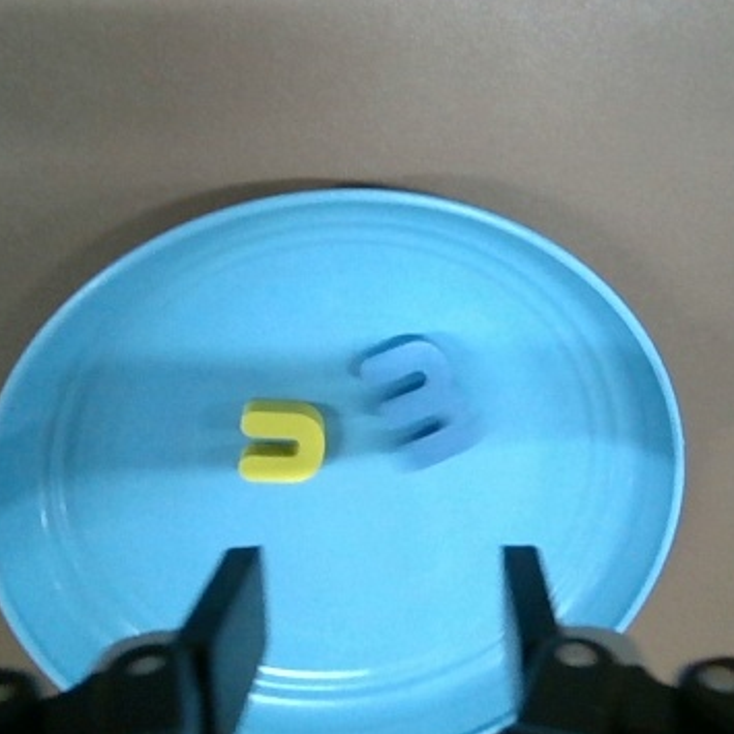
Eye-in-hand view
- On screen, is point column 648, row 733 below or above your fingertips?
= below
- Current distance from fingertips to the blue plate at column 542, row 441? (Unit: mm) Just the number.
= 95
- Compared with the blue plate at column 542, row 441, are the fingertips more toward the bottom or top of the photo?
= bottom
